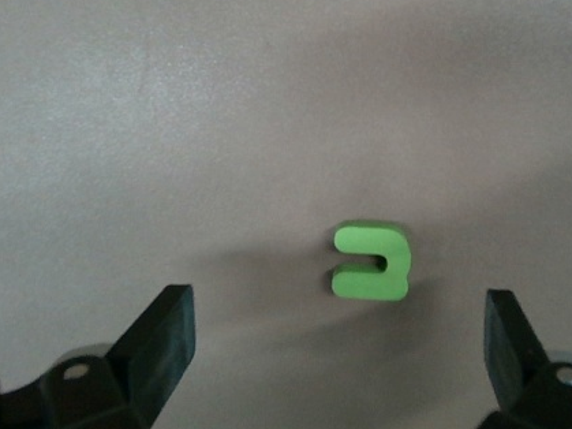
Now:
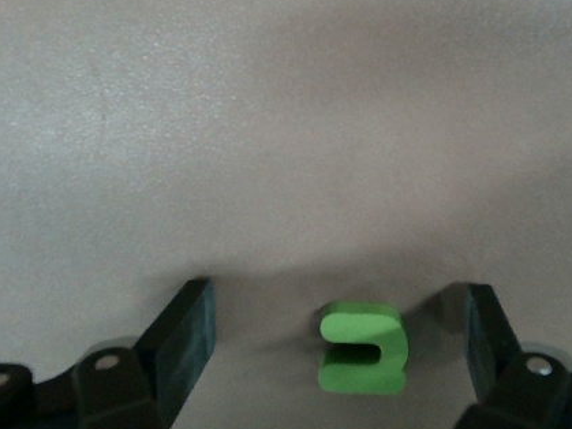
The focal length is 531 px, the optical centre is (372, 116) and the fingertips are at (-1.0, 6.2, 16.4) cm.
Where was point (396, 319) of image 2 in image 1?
[401, 235]
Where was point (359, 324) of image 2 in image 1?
[369, 237]
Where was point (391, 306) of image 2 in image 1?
[397, 226]
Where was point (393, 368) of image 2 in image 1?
[398, 276]
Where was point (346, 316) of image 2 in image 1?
[357, 230]
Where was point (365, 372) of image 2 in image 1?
[372, 279]
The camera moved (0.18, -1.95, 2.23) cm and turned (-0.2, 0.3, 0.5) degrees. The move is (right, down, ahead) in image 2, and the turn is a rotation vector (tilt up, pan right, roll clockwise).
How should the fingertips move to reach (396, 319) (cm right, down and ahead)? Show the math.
In image 1: (401, 235)
Lens distortion: small
Corrected for the turn = (401, 235) rotated by (0.2, -0.3, -0.5) degrees = (399, 233)
Disparity in y = 233 - 319 = -86 px
Pixels from centre = 233 - 116 = 117 px
Depth = (focal length * move down - pixels from centre * move ahead) / disparity = (531 * (-1.95) - 117 * 2.23) / (-86) = (-1035.45 - 260.91) / (-86) = -1296.36 / (-86) = 15.1 cm
Right of the camera = (x - centre x) * depth / focal length = (396 - 372) * 15.1 / 531 = 0.7 cm
Down from the camera = (y - centre y) * depth / focal length = (319 - 116) * 15.1 / 531 = 5.8 cm
From the fingertips = (right, down, depth) - fingertips = (0.7, 5.8, 15.1) - (-1.0, 6.2, 16.4) = (1.7, -0.4, -1.3) cm
Would closing now pinch that exact spot? yes
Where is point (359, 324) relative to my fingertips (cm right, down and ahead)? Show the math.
In image 1: (369, 237)
Lens distortion: small
Corrected for the turn = (369, 237) rotated by (0.2, -0.3, -0.5) degrees = (367, 235)
Disparity in y = 235 - 324 = -89 px
Pixels from centre = 235 - 116 = 119 px
Depth = (focal length * move down - pixels from centre * move ahead) / disparity = (531 * (-1.95) - 119 * 2.23) / (-89) = (-1035.45 - 265.37) / (-89) = -1300.82 / (-89) = 14.6 cm
Right of the camera = (x - centre x) * depth / focal length = (359 - 372) * 14.6 / 531 = -0.4 cm
Down from the camera = (y - centre y) * depth / focal length = (324 - 116) * 14.6 / 531 = 5.7 cm
From the fingertips = (right, down, depth) - fingertips = (-0.4, 5.7, 14.6) - (-1.0, 6.2, 16.4) = (0.6, -0.5, -1.8) cm
Would closing now pinch that exact spot? yes
